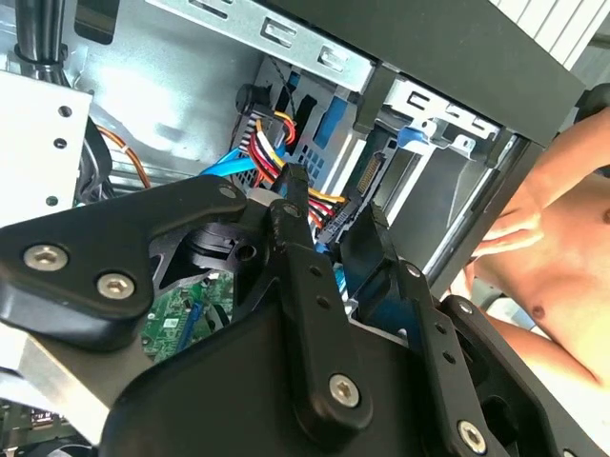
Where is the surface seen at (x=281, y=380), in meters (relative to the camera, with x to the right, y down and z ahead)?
(-0.004, 0.027, 0.067)

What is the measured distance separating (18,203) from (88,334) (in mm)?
81

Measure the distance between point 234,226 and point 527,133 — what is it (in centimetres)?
16.9

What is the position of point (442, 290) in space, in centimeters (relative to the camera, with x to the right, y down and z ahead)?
(9.1, 4.2, 24.6)

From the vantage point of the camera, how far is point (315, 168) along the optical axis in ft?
0.693

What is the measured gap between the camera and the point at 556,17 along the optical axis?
40.4 centimetres

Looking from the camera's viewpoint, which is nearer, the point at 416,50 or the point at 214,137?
the point at 416,50

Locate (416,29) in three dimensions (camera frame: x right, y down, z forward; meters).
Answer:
(0.040, -0.070, 0.133)

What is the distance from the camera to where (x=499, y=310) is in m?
2.423

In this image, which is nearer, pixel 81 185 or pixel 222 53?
pixel 81 185

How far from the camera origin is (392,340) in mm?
92

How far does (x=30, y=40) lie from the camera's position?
0.113 meters

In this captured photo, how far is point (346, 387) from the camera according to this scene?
0.064m

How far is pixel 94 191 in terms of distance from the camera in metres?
0.200

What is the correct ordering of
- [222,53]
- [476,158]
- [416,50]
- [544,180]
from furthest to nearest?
[544,180]
[222,53]
[476,158]
[416,50]

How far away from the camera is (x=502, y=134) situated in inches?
7.63

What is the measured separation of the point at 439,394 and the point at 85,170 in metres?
0.160

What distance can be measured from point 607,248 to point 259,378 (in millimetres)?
798

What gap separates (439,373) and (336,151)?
138mm

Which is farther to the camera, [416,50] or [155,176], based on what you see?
[155,176]

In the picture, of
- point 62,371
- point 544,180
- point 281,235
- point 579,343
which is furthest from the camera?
point 579,343

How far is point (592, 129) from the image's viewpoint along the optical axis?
57.4 centimetres

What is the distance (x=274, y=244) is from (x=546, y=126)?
0.177 meters
